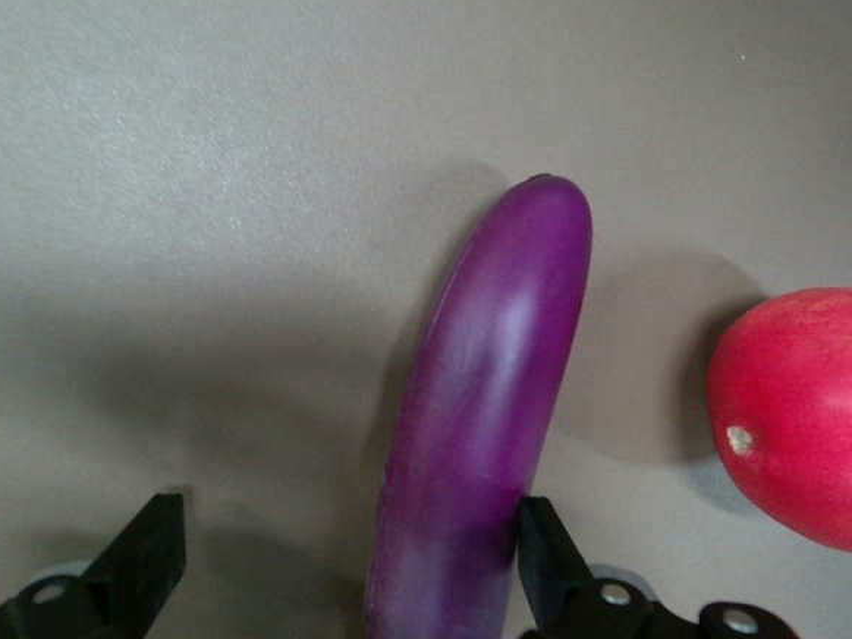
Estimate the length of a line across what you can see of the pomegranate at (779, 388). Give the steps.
Real size: about 6.4 cm
Edges: (779, 296), (779, 522)
Size in pixels = 522 - 296 = 226 px
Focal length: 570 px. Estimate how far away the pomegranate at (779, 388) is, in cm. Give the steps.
Depth = focal length * real size / size in pixels = 570 * 6.4 / 226 = 16.1 cm
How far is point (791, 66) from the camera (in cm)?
20.0
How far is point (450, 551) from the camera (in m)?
0.136
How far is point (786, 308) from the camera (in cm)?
16.1
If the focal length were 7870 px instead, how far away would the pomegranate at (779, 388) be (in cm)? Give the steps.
Depth = focal length * real size / size in pixels = 7870 * 6.4 / 226 = 222.9 cm
